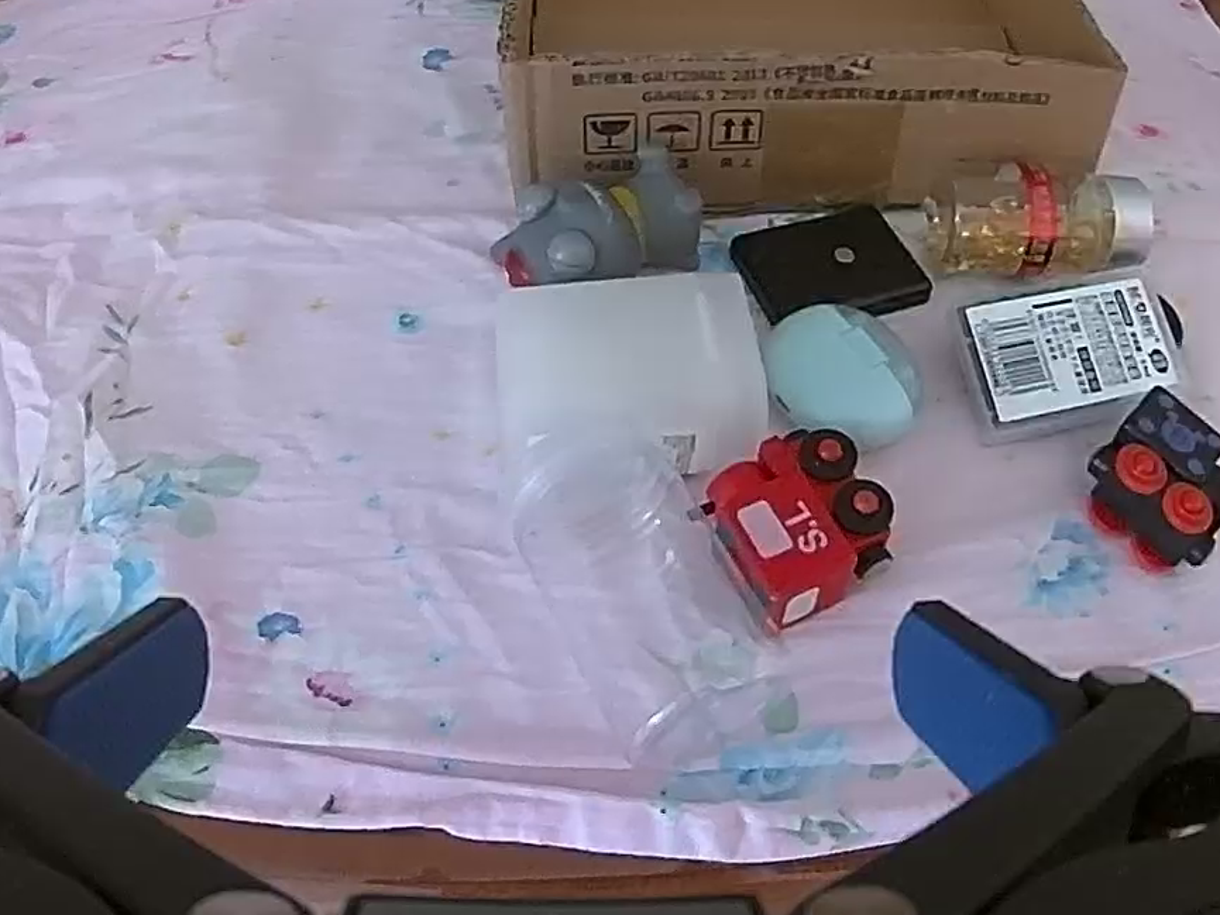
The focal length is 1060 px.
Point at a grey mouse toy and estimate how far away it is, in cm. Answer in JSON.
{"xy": [576, 231], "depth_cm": 36.9}
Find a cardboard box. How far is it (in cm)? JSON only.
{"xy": [827, 21], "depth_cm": 50.5}
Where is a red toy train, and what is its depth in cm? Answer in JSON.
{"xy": [803, 523], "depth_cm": 29.9}
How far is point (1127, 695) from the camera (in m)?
0.086
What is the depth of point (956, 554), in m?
0.321
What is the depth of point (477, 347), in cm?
38.3
